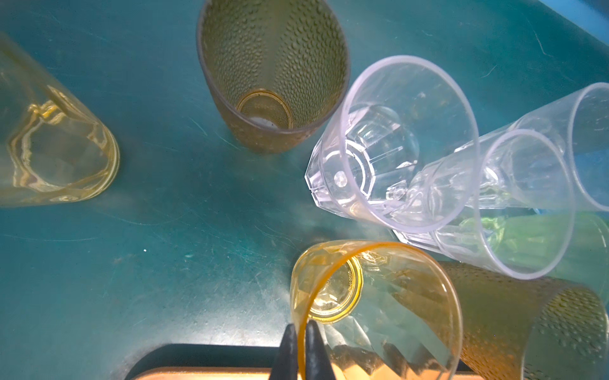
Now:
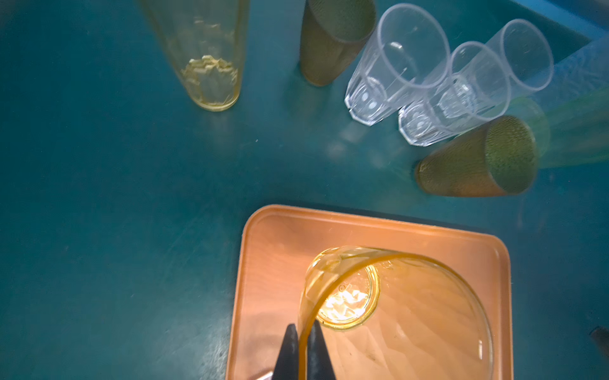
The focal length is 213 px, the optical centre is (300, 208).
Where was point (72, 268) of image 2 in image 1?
out of view
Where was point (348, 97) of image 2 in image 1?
[307, 177]
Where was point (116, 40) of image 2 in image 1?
out of view
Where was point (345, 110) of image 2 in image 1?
[305, 190]
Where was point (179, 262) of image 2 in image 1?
out of view
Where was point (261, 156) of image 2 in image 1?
[151, 278]
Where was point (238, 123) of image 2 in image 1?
[111, 224]
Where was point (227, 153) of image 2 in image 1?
[88, 277]
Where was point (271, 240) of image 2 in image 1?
out of view
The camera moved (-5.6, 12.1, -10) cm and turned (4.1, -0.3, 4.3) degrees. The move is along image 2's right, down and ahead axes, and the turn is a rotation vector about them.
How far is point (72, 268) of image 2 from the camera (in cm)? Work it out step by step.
Same point in image 1: out of view, so can't triangulate
Depth by eye: about 19.6 cm
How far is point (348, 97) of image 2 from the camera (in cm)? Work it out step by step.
Same point in image 1: (307, 177)
Lens distortion: small, but non-square pixels can throw off triangulation
Depth by eye: about 27.2 cm
